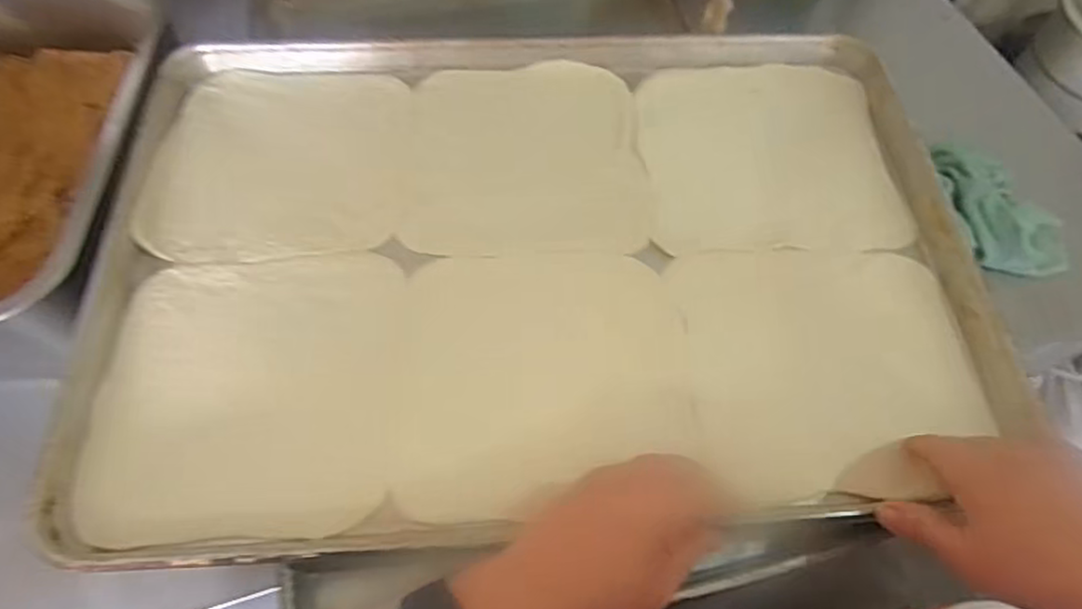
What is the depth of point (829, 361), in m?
0.42
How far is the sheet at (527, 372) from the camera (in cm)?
43.1
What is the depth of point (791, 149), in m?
0.51
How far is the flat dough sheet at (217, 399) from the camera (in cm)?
40.9
